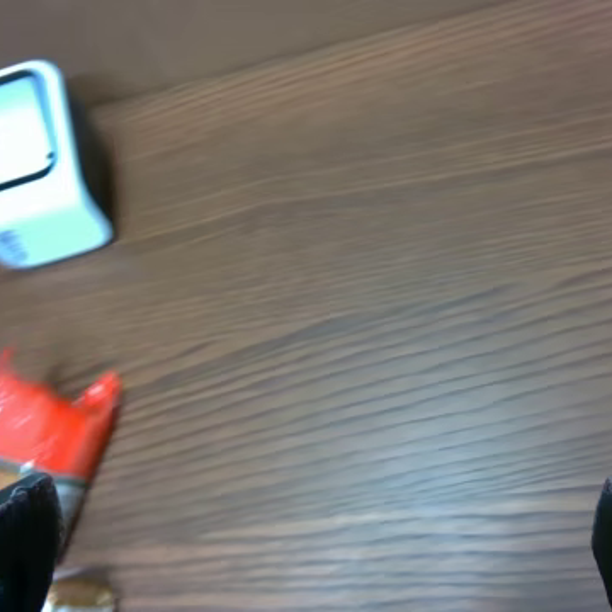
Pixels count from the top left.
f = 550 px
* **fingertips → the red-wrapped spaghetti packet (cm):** 28
